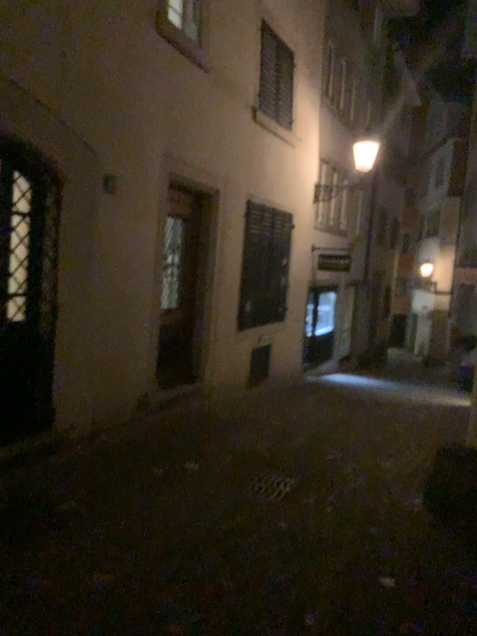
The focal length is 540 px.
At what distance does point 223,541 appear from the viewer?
339 cm

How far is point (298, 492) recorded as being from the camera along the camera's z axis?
437 cm

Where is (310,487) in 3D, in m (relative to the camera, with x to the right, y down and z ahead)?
(0.61, 1.48, 4.50)

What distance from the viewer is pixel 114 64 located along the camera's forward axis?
469 centimetres

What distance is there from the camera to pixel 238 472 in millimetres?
4750

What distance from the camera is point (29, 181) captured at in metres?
4.32

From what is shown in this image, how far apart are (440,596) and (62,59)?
14.6ft

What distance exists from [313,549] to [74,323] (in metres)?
2.76

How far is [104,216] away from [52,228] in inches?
21.3

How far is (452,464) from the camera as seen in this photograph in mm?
3967

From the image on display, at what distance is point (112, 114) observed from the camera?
188 inches

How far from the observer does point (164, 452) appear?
4871mm

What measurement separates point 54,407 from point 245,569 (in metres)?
2.41

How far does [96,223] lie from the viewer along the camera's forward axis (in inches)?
191

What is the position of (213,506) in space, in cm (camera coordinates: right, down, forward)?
(-17, 143, 392)

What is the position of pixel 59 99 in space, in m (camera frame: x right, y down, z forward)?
(-1.40, -1.67, 4.23)
